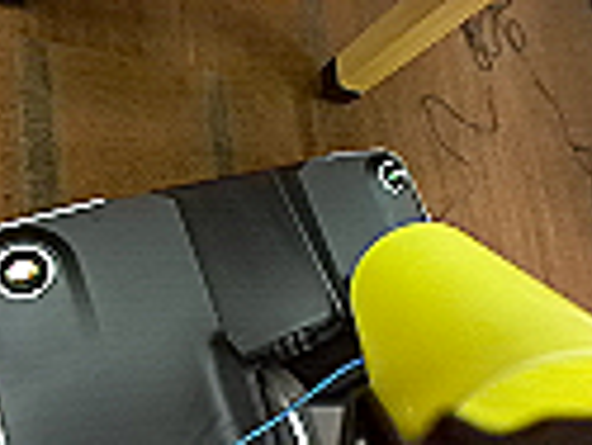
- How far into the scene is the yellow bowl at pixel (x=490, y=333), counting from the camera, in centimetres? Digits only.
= 11.1
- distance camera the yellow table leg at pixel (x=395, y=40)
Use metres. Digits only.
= 0.852
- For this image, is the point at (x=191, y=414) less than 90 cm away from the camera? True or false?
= true
